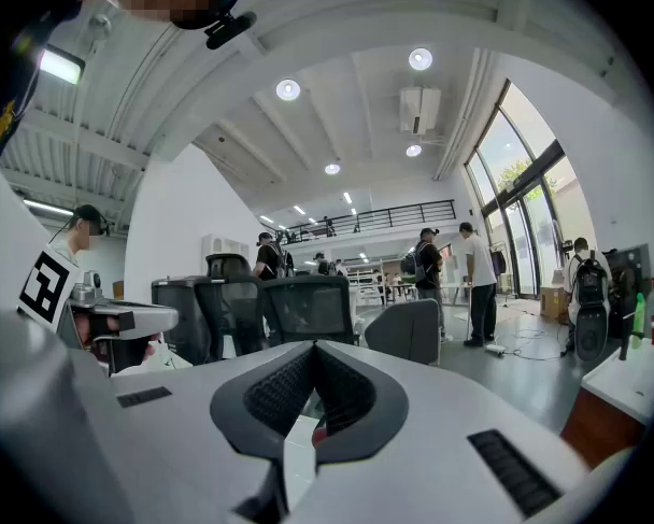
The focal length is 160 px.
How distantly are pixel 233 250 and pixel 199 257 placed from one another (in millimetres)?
631

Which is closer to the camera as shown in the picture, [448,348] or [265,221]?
[448,348]

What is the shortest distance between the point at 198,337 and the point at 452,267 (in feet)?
21.11

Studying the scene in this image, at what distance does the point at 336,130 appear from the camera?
4117 mm

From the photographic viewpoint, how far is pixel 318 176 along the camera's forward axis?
5.72 metres

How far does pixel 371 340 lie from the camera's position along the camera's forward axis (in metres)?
0.82

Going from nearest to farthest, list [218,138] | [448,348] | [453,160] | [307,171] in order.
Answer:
1. [448,348]
2. [218,138]
3. [453,160]
4. [307,171]

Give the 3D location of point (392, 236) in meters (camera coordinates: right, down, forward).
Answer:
(2.088, -0.821, 5.007)

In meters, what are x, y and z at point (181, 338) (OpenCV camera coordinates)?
(-1.185, 0.637, 0.978)

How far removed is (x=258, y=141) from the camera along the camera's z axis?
4.03 m

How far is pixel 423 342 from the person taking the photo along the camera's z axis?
0.76 m

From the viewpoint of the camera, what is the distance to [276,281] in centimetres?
79.2

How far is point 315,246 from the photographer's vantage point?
566.6 cm

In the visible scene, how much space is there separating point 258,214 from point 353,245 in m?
4.02

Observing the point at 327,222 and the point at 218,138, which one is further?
the point at 327,222

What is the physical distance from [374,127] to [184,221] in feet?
17.49

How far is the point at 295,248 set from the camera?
5832mm

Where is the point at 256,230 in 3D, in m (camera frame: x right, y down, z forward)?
(-1.548, -0.688, 3.357)

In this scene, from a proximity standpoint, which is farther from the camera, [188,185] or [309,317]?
[188,185]

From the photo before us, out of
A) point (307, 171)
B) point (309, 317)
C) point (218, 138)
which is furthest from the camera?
point (307, 171)

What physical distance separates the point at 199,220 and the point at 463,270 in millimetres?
6820

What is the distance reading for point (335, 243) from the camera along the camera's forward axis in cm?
550.2

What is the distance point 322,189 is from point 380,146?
2.55 metres
